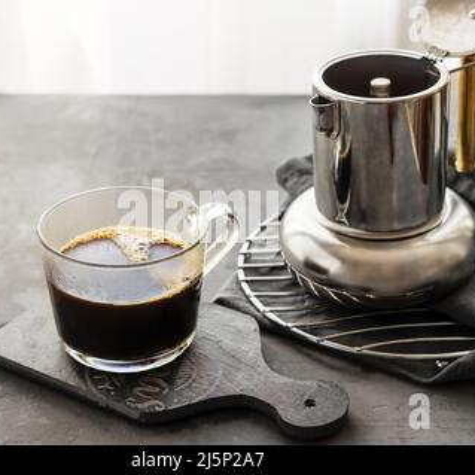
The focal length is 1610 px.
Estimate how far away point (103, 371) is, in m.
0.83
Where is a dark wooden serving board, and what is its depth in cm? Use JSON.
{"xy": [179, 381], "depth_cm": 82.5}
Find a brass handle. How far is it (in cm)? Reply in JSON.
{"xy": [469, 113], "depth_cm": 89.4}
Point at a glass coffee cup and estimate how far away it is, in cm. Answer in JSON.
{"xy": [130, 273], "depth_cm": 81.3}
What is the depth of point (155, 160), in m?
1.06
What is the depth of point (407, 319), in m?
0.87
